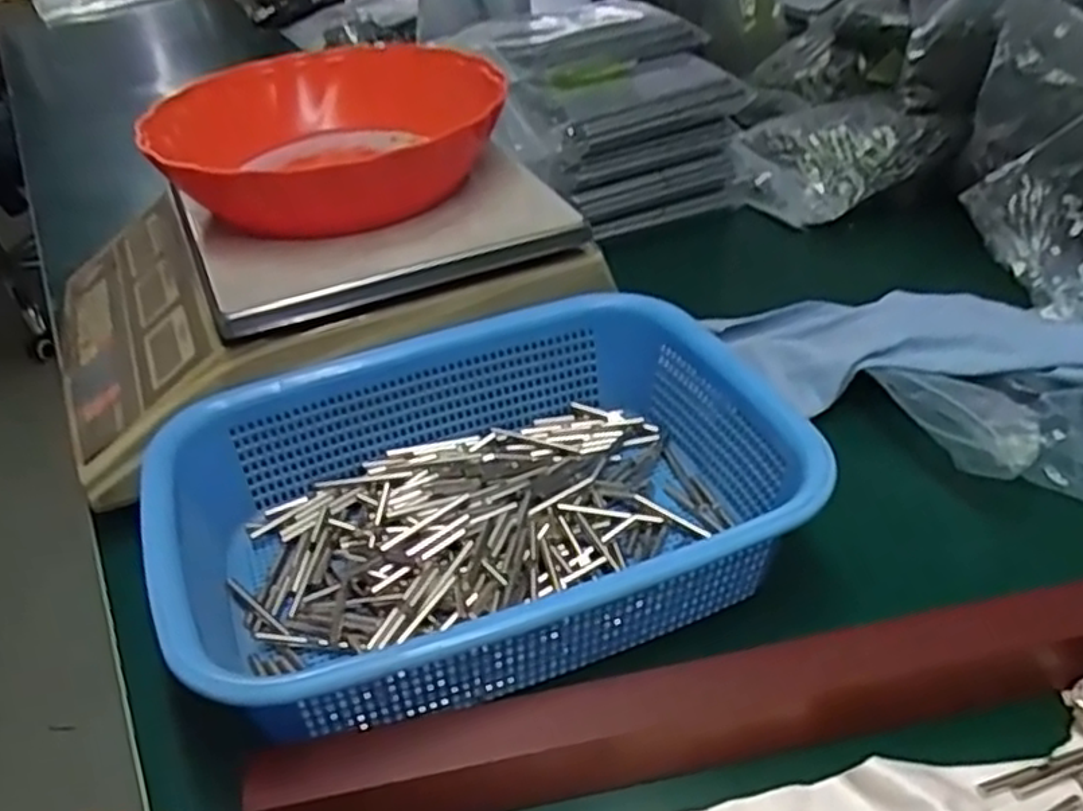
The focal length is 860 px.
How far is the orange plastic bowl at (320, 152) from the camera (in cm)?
51.7
